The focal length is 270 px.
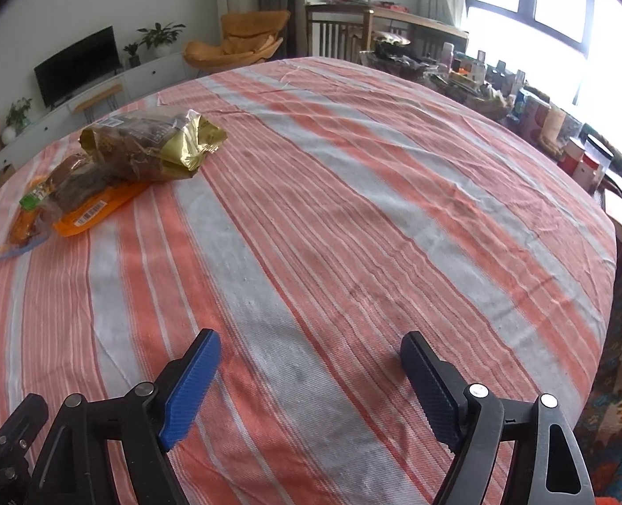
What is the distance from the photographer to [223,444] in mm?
86

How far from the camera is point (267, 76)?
1.318 ft

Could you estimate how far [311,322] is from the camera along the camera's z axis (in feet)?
0.41

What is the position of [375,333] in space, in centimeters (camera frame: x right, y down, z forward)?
(3.0, 3.7, 12.0)

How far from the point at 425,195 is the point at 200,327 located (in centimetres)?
17.0

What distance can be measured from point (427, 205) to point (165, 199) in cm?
19.2

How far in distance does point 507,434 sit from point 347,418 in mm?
64

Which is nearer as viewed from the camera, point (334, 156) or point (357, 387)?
point (357, 387)

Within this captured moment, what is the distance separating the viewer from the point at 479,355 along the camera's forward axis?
0.11 metres

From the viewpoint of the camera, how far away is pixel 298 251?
0.15 m

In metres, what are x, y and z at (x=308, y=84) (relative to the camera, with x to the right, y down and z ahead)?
(-0.003, -0.255, 0.357)

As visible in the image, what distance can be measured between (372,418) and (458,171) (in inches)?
8.28

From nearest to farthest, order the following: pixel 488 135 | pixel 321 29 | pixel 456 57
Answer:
pixel 488 135 → pixel 456 57 → pixel 321 29

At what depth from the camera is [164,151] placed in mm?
171

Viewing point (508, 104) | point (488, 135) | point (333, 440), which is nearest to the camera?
point (333, 440)

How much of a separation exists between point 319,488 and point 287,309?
0.08 m

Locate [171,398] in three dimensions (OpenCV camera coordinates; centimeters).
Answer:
(-4.1, 4.2, 6.3)

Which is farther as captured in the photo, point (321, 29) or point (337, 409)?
point (321, 29)

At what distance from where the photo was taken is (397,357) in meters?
0.11

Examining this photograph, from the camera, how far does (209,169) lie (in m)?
0.21

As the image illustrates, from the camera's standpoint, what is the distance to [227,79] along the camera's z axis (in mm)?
410

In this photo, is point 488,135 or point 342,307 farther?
point 488,135

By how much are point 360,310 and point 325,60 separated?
59.9 cm
